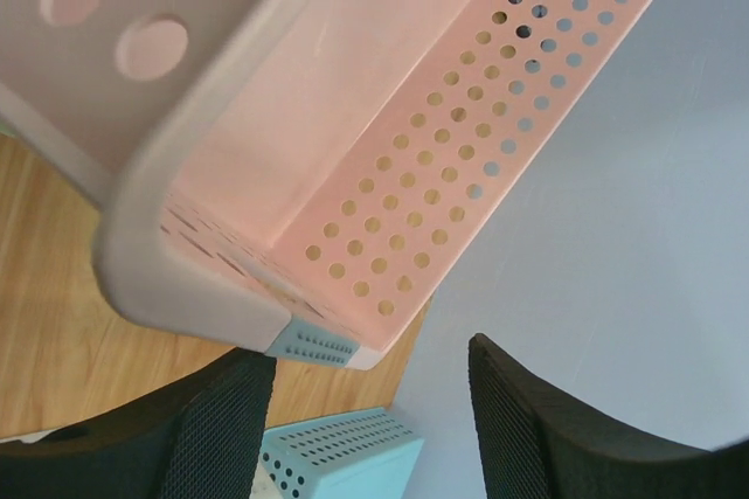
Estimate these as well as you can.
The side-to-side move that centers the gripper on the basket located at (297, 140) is 1.4 inches to the left.
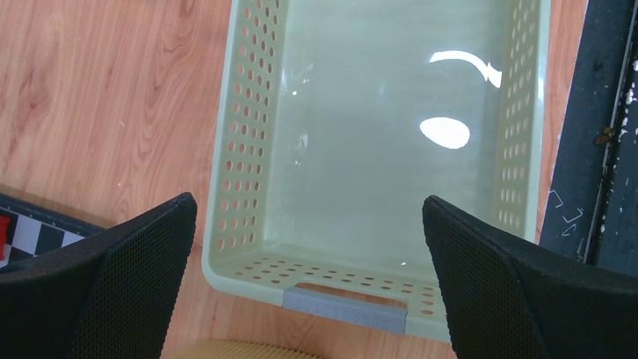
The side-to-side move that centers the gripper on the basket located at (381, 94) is 2.3 inches to the right.
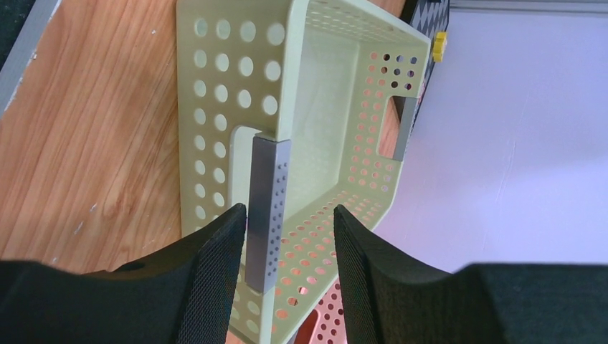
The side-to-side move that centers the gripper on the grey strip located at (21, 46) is 3.9 inches to the left.
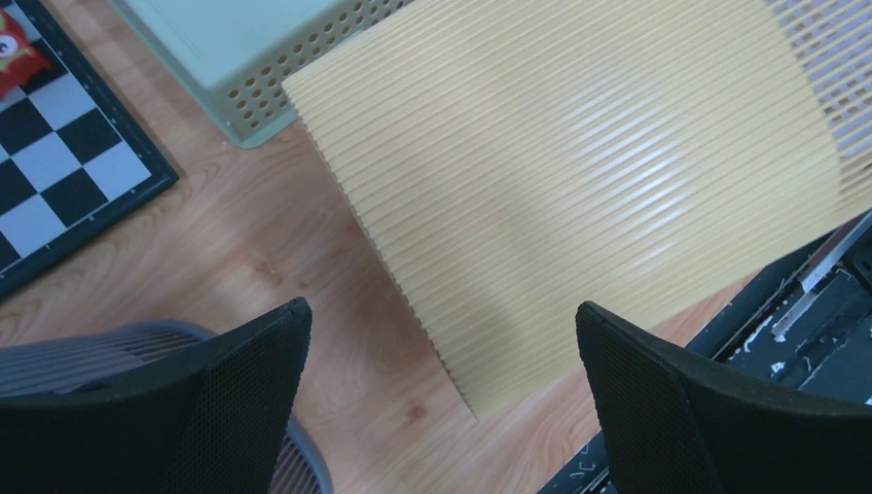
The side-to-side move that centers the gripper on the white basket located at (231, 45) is 5.9 inches to the left.
